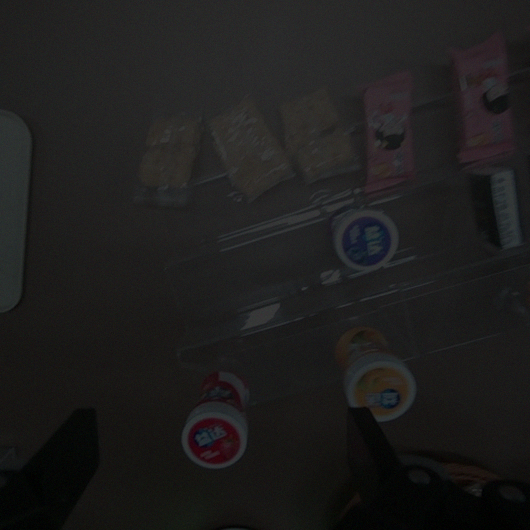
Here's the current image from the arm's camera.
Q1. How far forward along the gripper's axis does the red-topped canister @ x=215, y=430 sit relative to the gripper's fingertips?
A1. Estimated 18.5 centimeters.

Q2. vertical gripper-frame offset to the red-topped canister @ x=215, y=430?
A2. Nudge it 10.8 centimeters down.

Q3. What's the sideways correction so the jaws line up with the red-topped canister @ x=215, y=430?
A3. I'd say 2.2 centimeters left.

